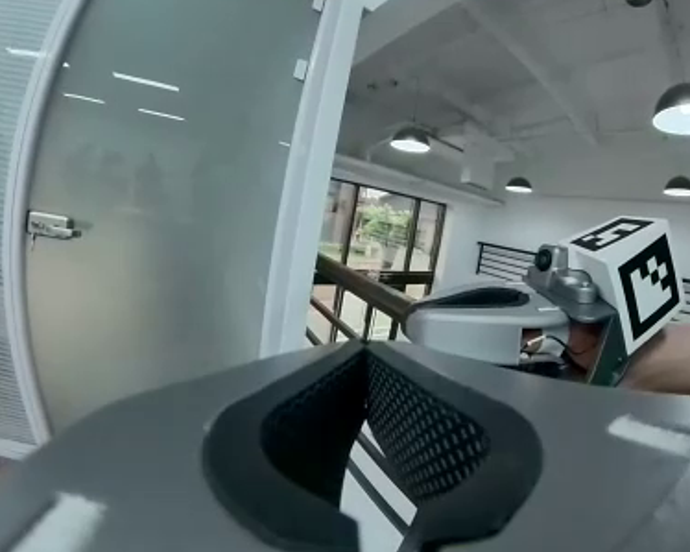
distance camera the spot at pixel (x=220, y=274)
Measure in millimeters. About 980 millimeters from the camera.
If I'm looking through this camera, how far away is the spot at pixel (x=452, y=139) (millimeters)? Looks like 3559 millimeters.
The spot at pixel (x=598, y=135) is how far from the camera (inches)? The spot at pixel (x=598, y=135) sits about 138.9 inches away.
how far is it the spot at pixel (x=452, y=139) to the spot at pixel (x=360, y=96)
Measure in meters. About 1.640 meters, straight-line.
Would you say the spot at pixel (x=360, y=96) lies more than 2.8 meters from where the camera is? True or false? true
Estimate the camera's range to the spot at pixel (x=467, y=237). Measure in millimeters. I'd say 6351 millimeters.
